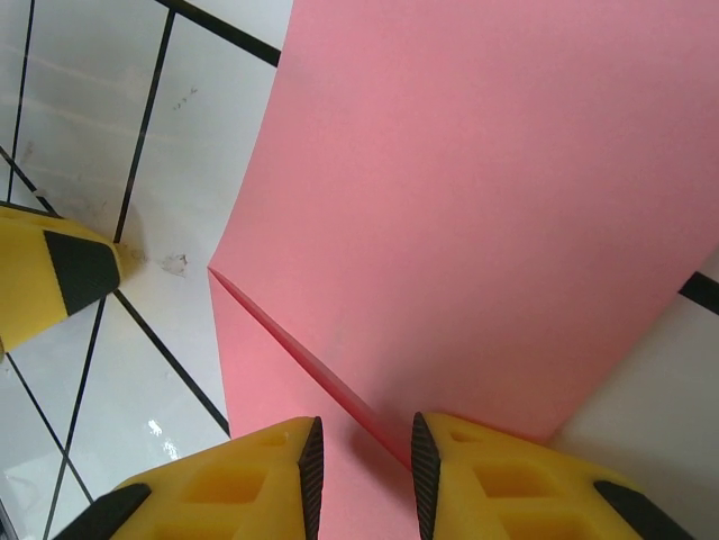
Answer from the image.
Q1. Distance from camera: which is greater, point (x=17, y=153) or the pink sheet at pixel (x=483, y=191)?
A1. point (x=17, y=153)

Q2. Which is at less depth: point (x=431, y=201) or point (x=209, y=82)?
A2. point (x=431, y=201)

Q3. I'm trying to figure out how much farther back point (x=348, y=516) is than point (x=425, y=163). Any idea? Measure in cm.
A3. 2.1 centimetres

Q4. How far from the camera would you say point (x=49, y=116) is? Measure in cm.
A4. 18.5 centimetres

